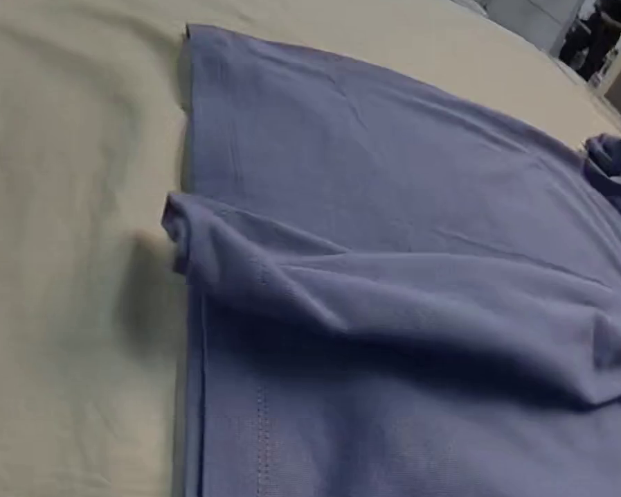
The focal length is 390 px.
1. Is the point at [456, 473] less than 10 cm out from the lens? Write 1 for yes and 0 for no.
0
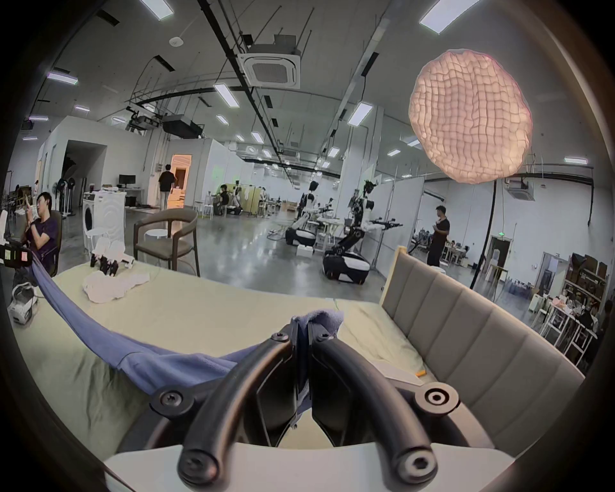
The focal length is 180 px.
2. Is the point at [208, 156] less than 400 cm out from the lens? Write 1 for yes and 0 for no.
0
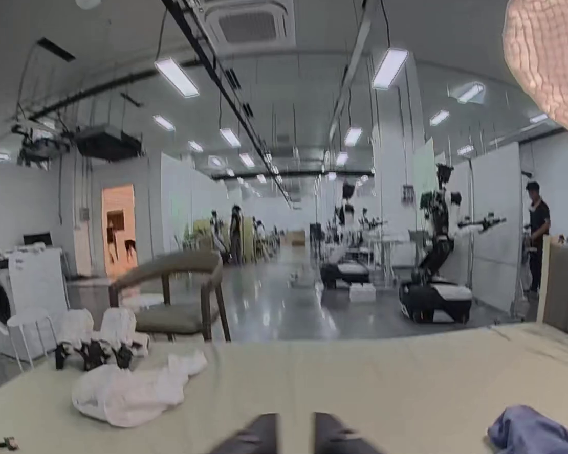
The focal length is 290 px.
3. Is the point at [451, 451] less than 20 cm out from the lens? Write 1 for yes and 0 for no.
0
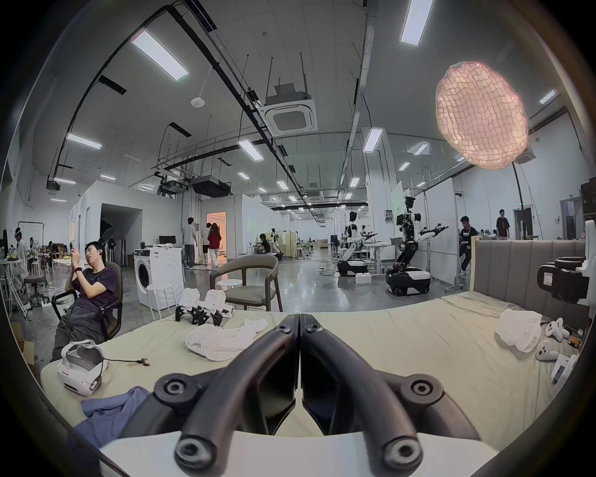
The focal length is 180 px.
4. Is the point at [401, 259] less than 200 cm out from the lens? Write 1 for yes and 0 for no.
0
